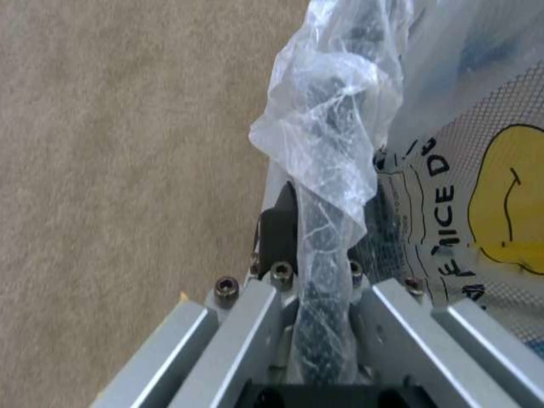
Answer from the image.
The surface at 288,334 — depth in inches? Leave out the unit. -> 4
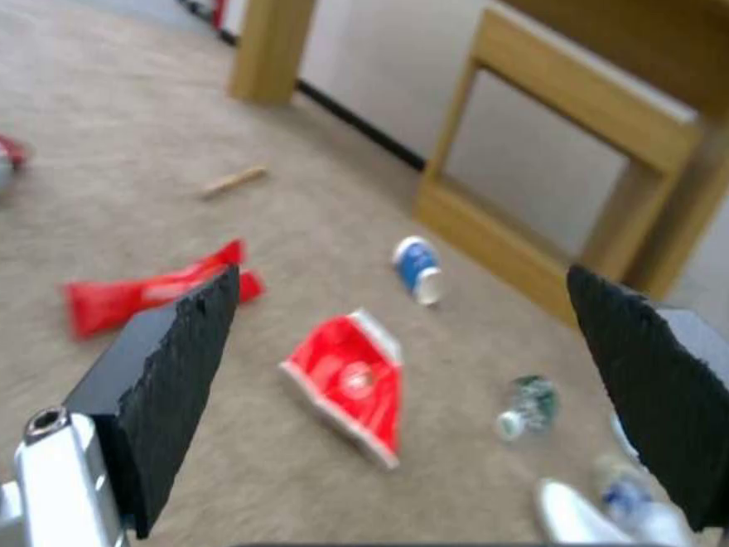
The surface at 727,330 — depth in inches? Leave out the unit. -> 62
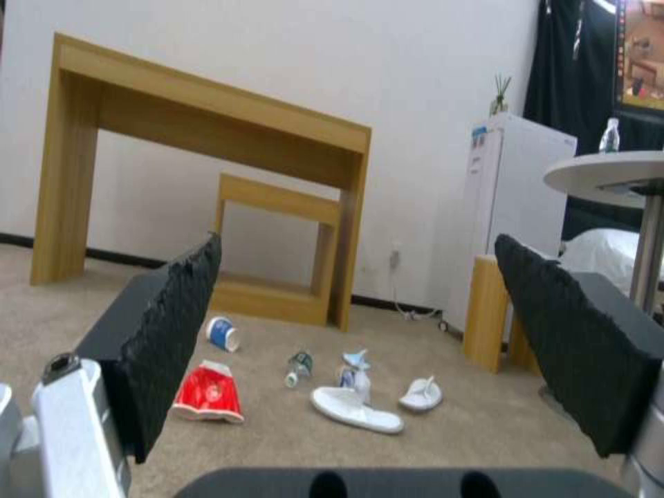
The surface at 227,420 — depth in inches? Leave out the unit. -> 32
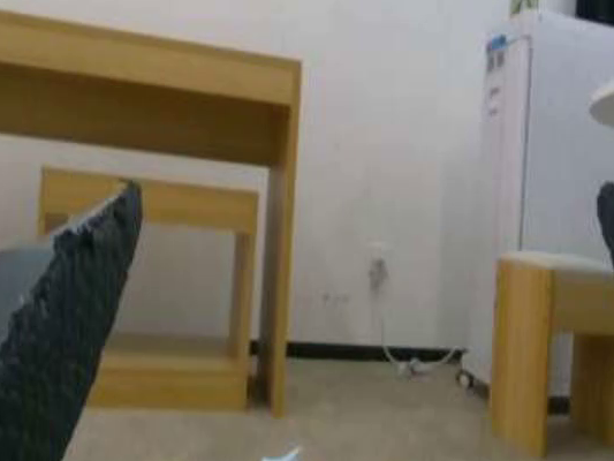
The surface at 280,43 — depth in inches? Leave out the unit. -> 91
